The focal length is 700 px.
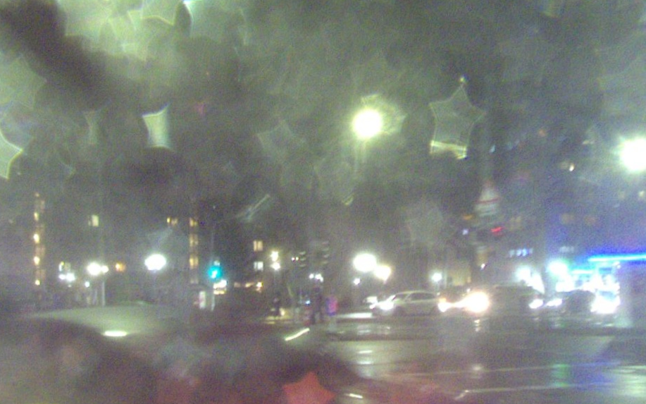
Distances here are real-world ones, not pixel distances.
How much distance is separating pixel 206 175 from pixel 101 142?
33.0 meters

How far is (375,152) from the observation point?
221 ft

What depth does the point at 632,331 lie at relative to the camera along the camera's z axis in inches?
862

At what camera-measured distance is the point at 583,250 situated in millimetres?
78077

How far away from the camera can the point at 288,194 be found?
2983 inches

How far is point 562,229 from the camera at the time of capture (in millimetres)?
76396

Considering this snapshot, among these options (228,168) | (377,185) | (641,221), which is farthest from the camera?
(641,221)

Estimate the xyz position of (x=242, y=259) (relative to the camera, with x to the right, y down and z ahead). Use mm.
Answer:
(-6459, 4410, 55182)

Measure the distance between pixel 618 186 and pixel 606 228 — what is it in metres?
4.72

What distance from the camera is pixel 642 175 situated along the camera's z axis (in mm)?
84830

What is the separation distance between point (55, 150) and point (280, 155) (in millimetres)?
24458

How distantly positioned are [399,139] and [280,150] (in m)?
23.5

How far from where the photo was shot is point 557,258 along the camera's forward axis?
2973 inches

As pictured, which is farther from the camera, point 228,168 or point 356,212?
point 228,168

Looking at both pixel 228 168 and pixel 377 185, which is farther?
pixel 228 168

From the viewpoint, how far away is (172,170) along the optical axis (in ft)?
249

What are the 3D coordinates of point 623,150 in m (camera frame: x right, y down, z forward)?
(31.60, -4.99, 82.02)

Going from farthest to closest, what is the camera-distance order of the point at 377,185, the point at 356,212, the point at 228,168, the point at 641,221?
the point at 641,221 > the point at 228,168 > the point at 356,212 > the point at 377,185

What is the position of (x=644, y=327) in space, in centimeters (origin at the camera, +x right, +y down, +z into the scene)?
(951, 374, 2251)

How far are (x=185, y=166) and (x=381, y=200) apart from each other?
98.7ft

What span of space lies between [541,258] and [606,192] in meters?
11.3

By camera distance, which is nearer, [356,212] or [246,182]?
[356,212]

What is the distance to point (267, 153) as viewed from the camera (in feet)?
249
